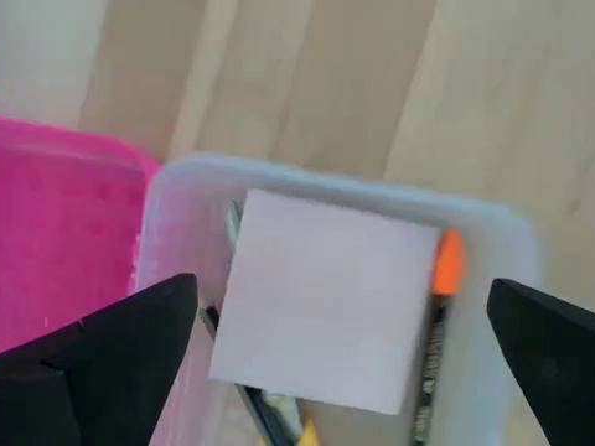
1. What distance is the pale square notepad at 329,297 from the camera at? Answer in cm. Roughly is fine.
I'd estimate 16 cm.
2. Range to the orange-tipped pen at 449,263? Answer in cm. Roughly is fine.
I'd estimate 15 cm.
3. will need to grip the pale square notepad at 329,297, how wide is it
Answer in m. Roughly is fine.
It measures about 0.08 m.
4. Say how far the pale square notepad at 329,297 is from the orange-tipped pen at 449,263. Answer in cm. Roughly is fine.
5 cm
